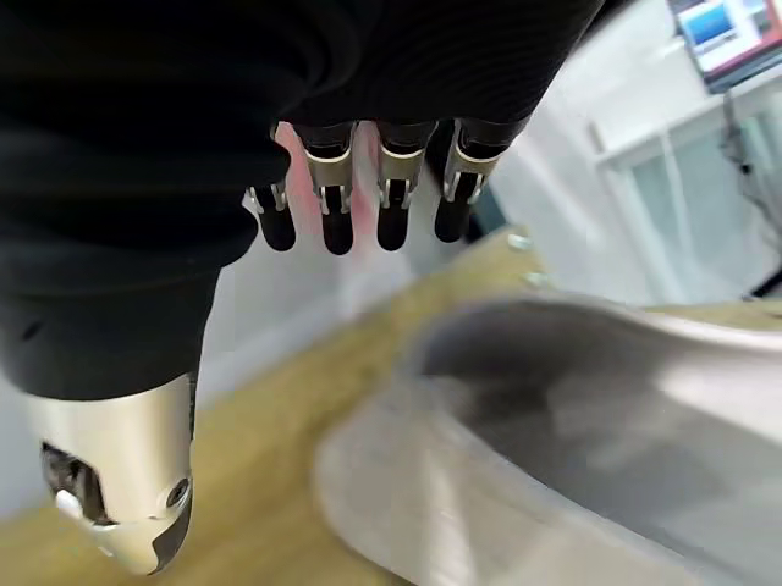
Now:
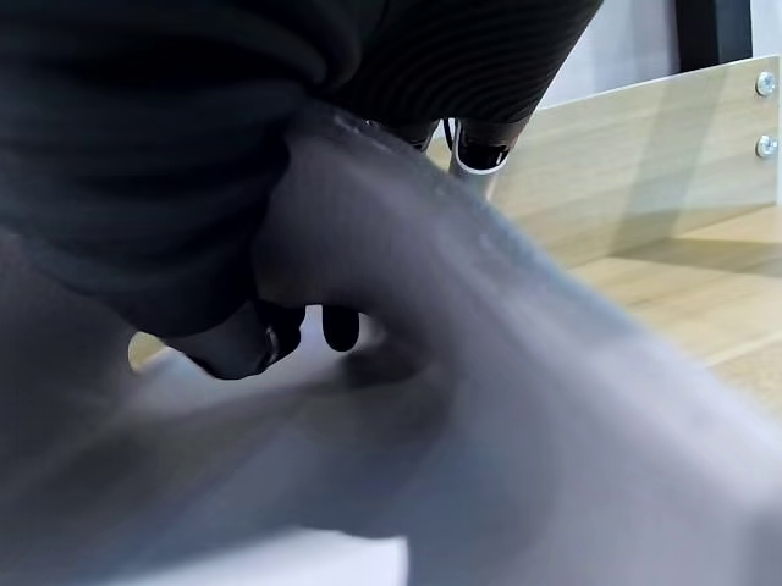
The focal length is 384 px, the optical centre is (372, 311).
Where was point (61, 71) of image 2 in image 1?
on the gripper
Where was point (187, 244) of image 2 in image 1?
on the gripper
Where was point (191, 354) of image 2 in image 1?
on the gripper
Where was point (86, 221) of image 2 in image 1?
on the gripper
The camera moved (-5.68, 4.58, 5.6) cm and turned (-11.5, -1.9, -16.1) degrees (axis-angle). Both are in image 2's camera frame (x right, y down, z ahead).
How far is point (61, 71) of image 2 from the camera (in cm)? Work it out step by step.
Match in image 1: it moves with the camera, so can't triangulate
Estimated depth ≈ 4.0 cm
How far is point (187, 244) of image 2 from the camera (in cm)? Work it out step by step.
Match in image 1: it moves with the camera, so can't triangulate
Estimated depth ≈ 6.3 cm
